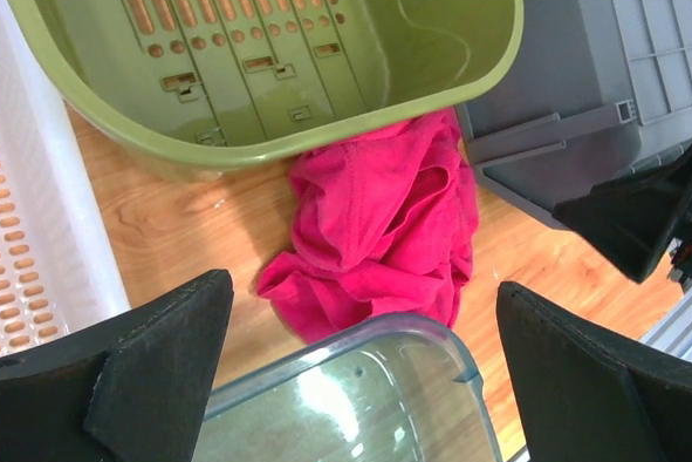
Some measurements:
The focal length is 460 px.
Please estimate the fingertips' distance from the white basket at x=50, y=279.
around 26.3 cm
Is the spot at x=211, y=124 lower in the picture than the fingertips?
no
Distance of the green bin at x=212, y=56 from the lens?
around 36.2 cm
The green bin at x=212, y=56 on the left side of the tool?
yes
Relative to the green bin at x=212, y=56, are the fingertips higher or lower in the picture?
lower
